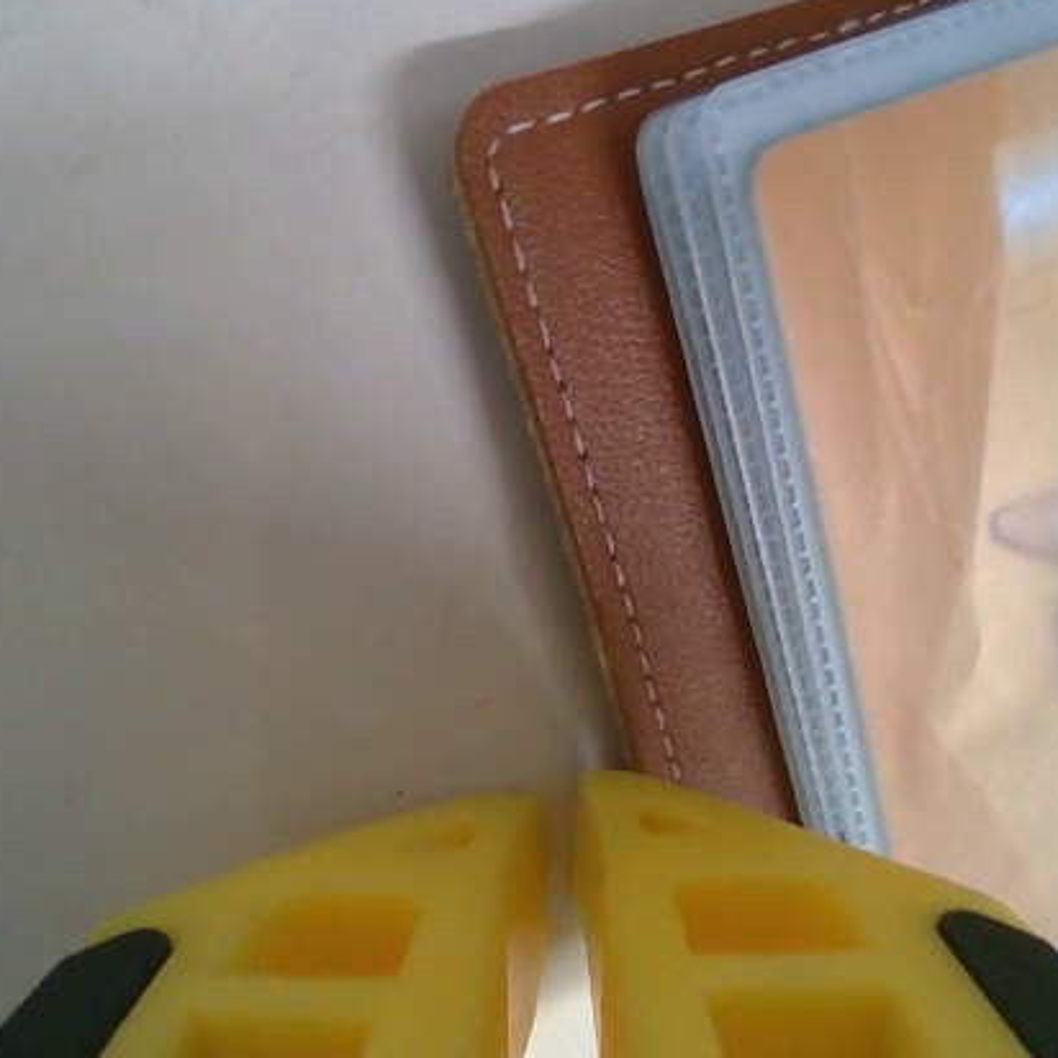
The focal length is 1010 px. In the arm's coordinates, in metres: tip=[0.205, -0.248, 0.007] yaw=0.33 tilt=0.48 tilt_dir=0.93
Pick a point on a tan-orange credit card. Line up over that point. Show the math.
Tan-orange credit card: pixel (1023, 414)
Going straight down, the gripper lands at: (554, 816)
Error right in the image ≈ 0.042 m
Error up in the image ≈ 0.035 m
Image right, in the arm's axes = (cos(yaw), sin(yaw)) = (cos(0.33), sin(0.33)) = (0.946, 0.324)
Image up, in the arm's axes = (-sin(yaw), cos(yaw)) = (-0.324, 0.946)
Move = error right × image right + error up × image up = 0.042 × (0.946, 0.324) + 0.035 × (-0.324, 0.946) = (0.028, 0.047) m
New position = tip + move = (0.205, -0.248) + (0.028, 0.047) = (0.233, -0.201) m
Distance to move = √(0.028² + 0.047²) = 0.055 m
Lined up before moving (within 0.02 m)? 0.055 ≥ 0.02, so no
